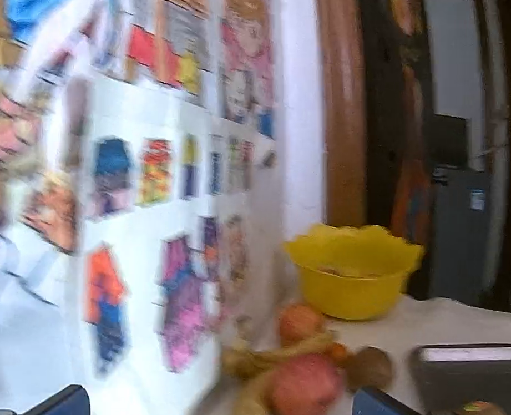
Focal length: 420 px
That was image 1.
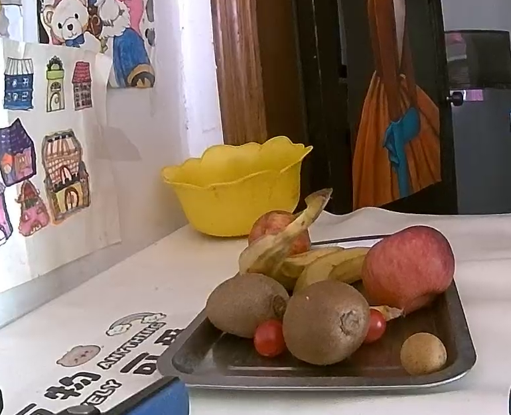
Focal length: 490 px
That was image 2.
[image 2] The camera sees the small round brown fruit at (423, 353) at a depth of 27cm.
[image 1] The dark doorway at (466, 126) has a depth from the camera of 225cm.
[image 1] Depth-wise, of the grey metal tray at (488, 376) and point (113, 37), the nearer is point (113, 37).
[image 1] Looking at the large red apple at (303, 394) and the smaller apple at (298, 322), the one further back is the smaller apple.
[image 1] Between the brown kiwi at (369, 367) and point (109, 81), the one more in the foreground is point (109, 81).
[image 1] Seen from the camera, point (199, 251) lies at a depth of 36cm.
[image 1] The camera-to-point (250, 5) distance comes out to 53cm.
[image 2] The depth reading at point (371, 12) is 116cm.
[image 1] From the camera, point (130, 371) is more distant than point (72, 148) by 5cm.
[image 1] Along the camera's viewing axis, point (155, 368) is 29cm out.
